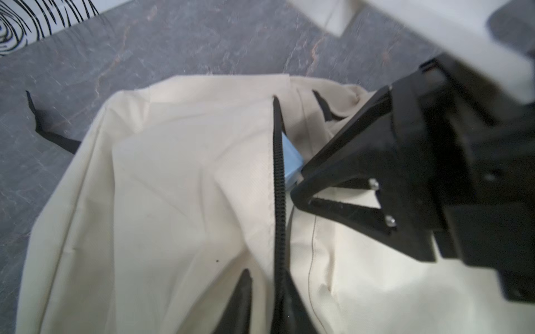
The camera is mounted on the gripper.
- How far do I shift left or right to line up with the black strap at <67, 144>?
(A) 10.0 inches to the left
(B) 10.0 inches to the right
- (A) 10.0 inches to the left
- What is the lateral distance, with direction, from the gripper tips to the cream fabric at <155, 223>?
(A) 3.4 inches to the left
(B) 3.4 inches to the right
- (A) 3.4 inches to the left
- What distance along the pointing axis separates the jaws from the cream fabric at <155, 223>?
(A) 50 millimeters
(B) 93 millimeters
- (A) 50 millimeters
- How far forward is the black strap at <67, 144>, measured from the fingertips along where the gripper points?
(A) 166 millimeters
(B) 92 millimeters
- (A) 166 millimeters
